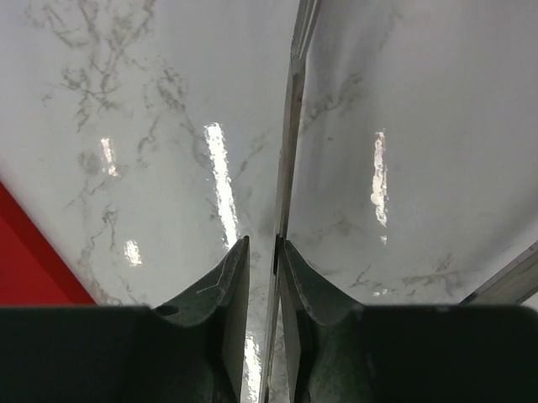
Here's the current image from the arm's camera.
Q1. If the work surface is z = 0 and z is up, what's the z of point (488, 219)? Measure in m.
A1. 0.000

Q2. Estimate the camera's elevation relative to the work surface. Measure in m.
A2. 0.147

